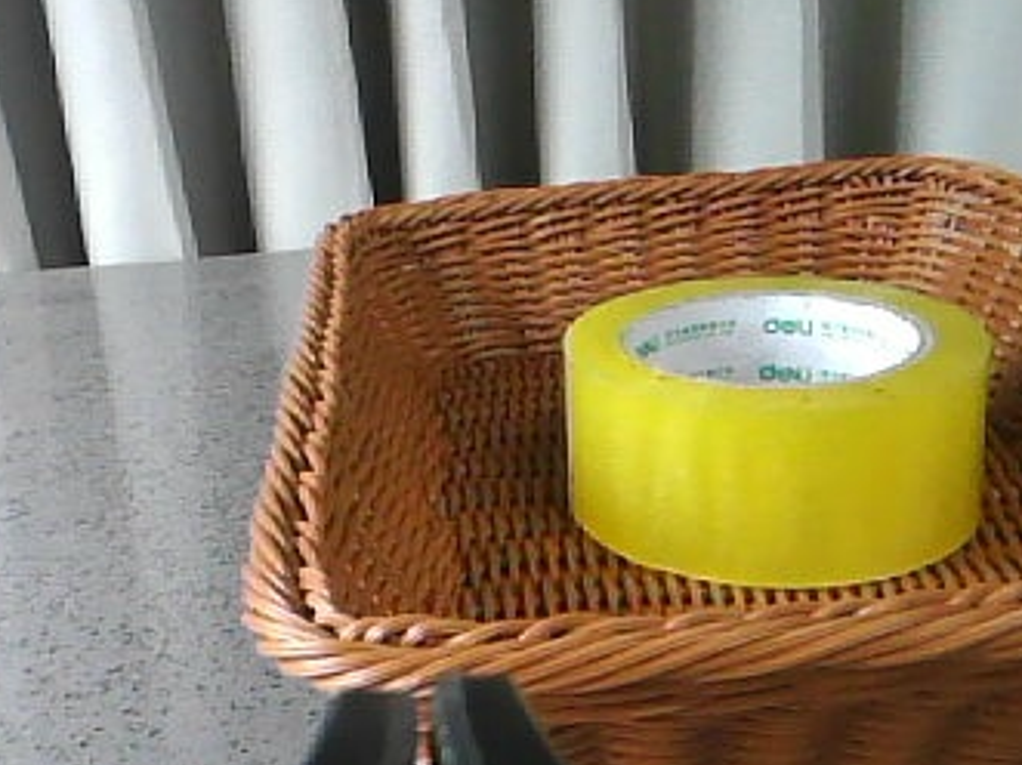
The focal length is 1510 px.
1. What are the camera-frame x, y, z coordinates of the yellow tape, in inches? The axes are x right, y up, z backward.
[3.0, -0.3, -14.3]
